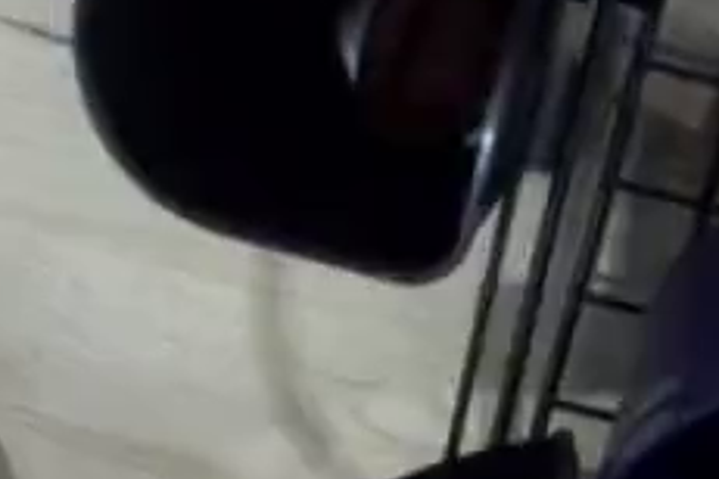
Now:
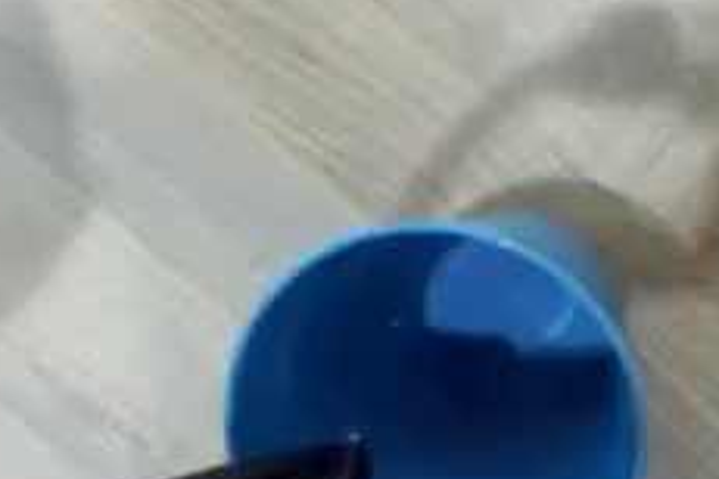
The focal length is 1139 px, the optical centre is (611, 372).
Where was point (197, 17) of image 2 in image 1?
out of view
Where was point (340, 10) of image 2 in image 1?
out of view
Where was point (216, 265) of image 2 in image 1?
out of view
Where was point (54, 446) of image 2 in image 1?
out of view
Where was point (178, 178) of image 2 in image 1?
out of view
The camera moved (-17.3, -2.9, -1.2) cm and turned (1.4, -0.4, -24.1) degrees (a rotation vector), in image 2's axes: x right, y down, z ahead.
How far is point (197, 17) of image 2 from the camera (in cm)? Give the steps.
In image 1: out of view, so can't triangulate
Depth ~ 29.0 cm
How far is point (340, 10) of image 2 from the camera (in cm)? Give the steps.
In image 1: out of view, so can't triangulate
Depth ~ 28.7 cm
